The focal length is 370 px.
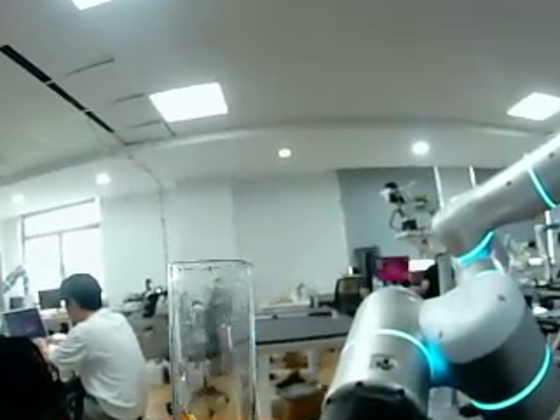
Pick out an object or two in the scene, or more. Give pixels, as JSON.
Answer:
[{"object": "tube", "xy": [208, 351]}]

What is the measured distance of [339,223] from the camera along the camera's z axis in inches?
213.06

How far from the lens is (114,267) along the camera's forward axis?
4.976 m

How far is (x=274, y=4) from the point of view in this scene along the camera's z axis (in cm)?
204.7

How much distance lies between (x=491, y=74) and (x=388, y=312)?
341.5cm

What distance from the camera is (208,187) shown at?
17.504ft

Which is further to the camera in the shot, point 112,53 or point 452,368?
point 112,53

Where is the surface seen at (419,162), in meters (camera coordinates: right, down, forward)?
(2.151, -0.796, 5.438)

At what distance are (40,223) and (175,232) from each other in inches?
89.22

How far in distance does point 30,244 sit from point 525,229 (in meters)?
8.118

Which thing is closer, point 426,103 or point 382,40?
point 382,40

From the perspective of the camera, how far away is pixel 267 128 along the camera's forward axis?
388.7 centimetres

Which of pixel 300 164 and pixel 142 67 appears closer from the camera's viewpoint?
pixel 142 67

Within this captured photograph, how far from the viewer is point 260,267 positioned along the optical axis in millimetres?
5163

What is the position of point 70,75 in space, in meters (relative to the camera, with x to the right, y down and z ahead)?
(-1.439, -1.069, 2.283)

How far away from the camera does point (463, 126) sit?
13.251 ft

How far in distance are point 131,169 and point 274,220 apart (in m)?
2.102

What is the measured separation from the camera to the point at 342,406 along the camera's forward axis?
0.201 metres
